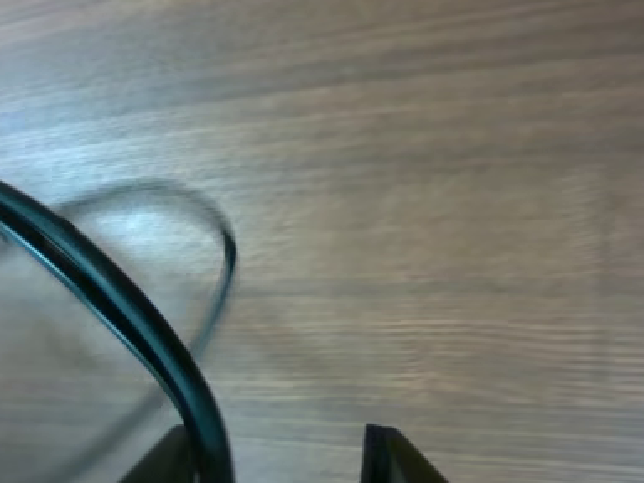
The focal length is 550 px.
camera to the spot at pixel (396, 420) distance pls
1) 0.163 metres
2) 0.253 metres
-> 2
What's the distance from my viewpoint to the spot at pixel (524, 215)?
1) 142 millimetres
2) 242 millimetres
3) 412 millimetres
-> 2
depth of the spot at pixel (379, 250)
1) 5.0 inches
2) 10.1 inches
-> 2
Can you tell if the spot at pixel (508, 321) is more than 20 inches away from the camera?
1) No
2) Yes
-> 1
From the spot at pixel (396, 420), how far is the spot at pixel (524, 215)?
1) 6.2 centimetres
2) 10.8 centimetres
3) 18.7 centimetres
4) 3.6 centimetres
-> 2
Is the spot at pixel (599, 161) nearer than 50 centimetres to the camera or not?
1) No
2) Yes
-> 2
